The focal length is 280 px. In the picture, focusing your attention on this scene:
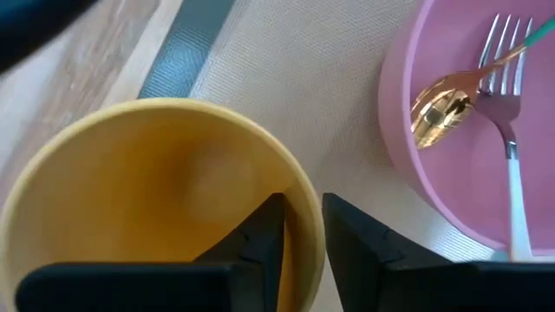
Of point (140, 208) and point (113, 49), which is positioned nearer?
point (140, 208)

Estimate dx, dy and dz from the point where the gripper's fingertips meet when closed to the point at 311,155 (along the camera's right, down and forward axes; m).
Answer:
(0.012, -0.021, 0.084)

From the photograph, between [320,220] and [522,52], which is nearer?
[320,220]

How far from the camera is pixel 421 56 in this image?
7.36 inches

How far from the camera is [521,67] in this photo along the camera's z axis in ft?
0.562

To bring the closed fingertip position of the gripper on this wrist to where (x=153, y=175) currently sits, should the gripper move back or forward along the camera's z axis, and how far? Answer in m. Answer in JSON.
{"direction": "forward", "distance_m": 0.023}

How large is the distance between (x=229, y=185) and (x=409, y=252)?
0.350 feet

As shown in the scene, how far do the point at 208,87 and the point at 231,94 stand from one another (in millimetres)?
15

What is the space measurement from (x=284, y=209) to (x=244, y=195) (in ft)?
0.205

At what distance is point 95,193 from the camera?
4.10 inches

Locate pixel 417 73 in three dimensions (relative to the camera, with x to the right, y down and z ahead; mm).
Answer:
(93, -58, 187)

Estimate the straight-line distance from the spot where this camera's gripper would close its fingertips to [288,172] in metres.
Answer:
0.022

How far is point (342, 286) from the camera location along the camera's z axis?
3.28 inches

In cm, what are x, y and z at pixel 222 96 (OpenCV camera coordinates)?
(-3.7, -4.0, 18.0)

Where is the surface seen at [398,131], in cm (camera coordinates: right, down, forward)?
(5.6, -1.3, 13.2)

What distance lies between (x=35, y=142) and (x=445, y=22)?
26.8 cm

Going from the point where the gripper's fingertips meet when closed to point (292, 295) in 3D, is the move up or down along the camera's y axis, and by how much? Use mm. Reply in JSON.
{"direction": "down", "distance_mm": 29}

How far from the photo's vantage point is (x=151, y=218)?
0.135 metres

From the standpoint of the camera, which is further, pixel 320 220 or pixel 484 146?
pixel 484 146

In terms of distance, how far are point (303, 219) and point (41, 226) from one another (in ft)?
0.267

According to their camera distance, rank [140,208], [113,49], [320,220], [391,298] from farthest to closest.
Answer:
[113,49]
[140,208]
[320,220]
[391,298]

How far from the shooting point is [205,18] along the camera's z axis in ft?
0.568

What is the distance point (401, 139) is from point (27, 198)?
13.9cm

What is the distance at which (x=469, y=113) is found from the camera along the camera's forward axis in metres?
0.179

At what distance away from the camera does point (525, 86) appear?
177mm

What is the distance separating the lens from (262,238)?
69 mm

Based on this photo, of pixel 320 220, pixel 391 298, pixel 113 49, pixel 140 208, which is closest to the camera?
pixel 391 298
